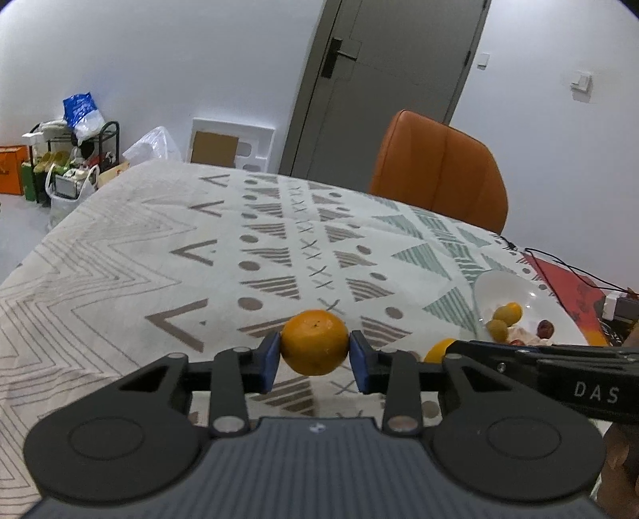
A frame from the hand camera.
(1) Give the 3D distance separating the mandarin near (314, 342) and the spot at pixel (464, 40). Give it in m. Answer in JSON.
Solution: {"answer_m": 1.897}
(2) Would you say the spot at pixel (473, 130) or the spot at pixel (391, 321) is farther from the camera? Answer in JSON.
Solution: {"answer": "spot at pixel (473, 130)"}
